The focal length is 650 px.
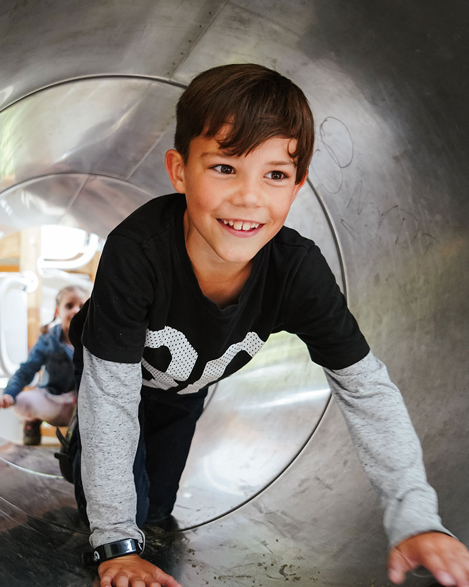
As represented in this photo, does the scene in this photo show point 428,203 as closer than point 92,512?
No

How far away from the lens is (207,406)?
1728 millimetres

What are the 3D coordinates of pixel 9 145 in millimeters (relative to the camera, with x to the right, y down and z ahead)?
(-495, -324, 1428)

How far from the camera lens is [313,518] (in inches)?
50.8

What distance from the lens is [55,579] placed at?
950 millimetres

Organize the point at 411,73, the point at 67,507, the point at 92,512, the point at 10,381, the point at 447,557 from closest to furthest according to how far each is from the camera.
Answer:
the point at 447,557
the point at 92,512
the point at 411,73
the point at 67,507
the point at 10,381

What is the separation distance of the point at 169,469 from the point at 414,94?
90 cm

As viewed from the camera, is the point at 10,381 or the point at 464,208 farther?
the point at 10,381

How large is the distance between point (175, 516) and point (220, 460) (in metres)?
0.22

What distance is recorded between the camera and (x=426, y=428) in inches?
48.9

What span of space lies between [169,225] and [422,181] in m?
0.53

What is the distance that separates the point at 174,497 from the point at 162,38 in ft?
3.17

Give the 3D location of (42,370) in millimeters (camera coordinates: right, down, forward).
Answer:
(-582, 232, 1972)

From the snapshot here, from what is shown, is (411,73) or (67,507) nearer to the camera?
(411,73)

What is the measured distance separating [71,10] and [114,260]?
1.67 feet

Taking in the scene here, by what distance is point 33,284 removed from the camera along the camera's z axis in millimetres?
2020

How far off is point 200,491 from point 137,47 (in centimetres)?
100

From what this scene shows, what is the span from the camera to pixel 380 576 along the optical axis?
3.54 feet

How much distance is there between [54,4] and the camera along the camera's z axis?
3.60 feet

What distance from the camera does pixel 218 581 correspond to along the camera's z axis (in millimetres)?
1062

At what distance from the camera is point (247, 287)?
100 centimetres

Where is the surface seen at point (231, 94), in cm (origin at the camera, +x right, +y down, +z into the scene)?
(0, -27, 88)

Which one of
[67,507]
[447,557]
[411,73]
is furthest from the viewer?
[67,507]
